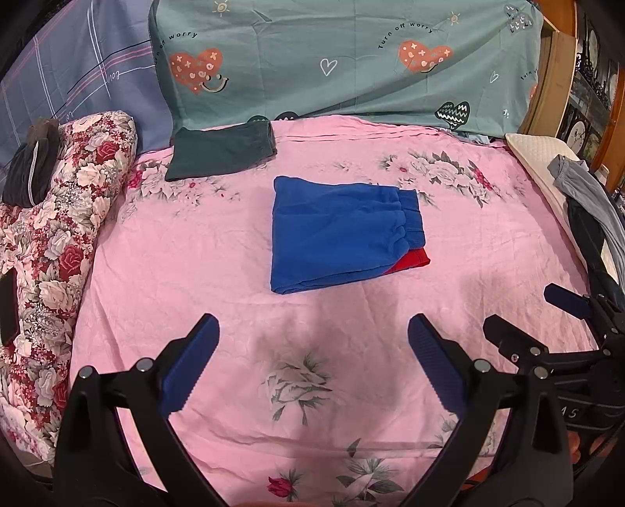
### please estimate depth for the teal pillow at [352, 59]
around 46.2 cm

### Let me know the depth of the dark green folded garment at [221, 150].
around 48.4 cm

### Which of these is closer to the viewer: the point at [502, 268] or the pink floral sheet at [274, 371]?
the pink floral sheet at [274, 371]

### The point at [471, 208] or the point at [224, 436]: which one is nearer the camera?
the point at [224, 436]

### Between the point at [300, 389] and the point at [280, 295], which is further from where the shot was taken?
the point at [280, 295]

### how far apart the dark green folded garment at [221, 150] and the teal pillow at [352, 59]
around 40.1 cm

